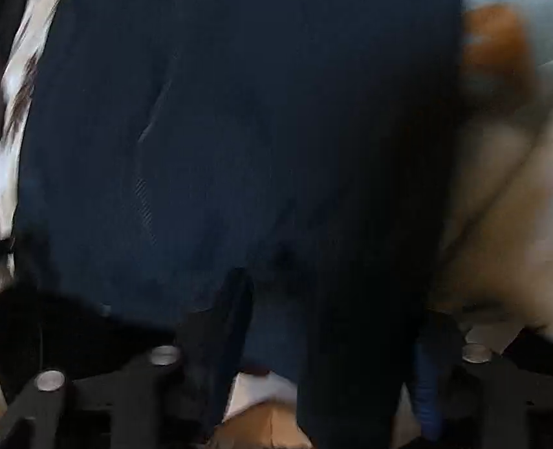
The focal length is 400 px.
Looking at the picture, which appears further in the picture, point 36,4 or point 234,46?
point 36,4

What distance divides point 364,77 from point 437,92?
2.8 cm

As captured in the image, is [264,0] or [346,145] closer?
[346,145]

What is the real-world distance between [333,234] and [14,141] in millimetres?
549

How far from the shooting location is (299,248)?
0.15 metres

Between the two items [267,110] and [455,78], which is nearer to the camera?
[455,78]

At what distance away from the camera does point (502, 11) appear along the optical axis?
10.2 cm

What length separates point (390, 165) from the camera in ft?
0.42

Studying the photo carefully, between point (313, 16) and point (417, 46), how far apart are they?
0.160 feet

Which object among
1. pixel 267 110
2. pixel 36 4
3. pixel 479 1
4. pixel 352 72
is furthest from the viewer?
pixel 36 4

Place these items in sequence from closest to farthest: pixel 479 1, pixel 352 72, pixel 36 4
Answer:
1. pixel 479 1
2. pixel 352 72
3. pixel 36 4

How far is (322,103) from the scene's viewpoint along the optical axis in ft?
0.47

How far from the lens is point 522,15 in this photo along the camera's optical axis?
9.8cm

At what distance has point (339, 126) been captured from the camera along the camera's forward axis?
139 millimetres

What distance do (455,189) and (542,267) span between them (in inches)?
1.61

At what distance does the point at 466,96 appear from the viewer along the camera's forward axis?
0.12 m

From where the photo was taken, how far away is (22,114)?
0.47m

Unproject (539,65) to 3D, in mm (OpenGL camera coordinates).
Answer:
(83, 49, -98)

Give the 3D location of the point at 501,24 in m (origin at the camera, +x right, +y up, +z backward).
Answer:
(0.074, 0.064, -0.104)

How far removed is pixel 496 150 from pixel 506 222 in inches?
0.95

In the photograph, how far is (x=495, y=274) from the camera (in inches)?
4.76

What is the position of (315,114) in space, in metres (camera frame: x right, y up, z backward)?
(0.014, 0.041, -0.145)

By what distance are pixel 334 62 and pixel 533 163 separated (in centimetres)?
8.2
